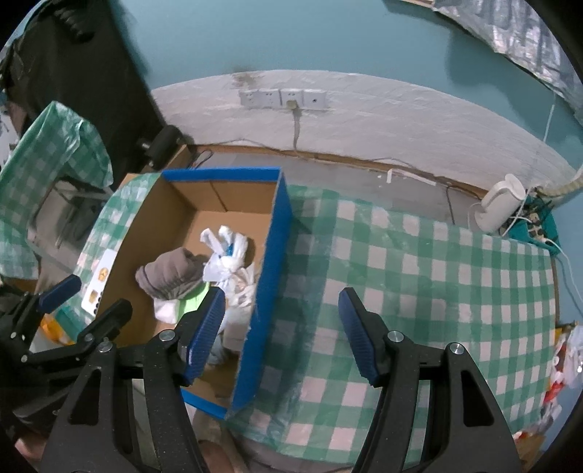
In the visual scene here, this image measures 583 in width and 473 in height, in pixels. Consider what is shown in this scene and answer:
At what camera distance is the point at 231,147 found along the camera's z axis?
1038 millimetres

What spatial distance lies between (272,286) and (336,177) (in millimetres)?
717

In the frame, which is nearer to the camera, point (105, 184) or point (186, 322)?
point (186, 322)

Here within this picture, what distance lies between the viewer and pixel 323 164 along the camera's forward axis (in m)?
0.927

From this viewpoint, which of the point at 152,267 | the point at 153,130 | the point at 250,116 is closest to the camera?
the point at 152,267

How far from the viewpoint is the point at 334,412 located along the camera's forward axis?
223mm

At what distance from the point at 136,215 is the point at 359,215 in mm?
359

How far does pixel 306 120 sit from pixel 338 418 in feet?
2.957

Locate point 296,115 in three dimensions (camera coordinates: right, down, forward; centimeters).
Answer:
(5.7, -46.6, 78.6)

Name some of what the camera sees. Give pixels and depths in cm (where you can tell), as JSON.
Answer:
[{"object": "white kettle", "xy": [501, 207]}, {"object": "white plastic bag", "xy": [226, 255], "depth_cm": 32.6}, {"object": "rolled grey cloth", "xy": [171, 273], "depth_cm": 29.8}, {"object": "tablecloth", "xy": [419, 277], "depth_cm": 30.4}]

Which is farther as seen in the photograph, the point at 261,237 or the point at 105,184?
the point at 105,184

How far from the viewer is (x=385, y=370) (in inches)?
2.47

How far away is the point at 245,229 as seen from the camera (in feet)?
1.270

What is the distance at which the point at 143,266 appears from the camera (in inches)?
11.91

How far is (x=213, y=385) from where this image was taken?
254 mm

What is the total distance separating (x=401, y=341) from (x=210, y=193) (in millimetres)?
361

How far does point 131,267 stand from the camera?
11.59 inches

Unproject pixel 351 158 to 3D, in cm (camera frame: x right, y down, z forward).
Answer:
(29.7, -33.1, 88.7)
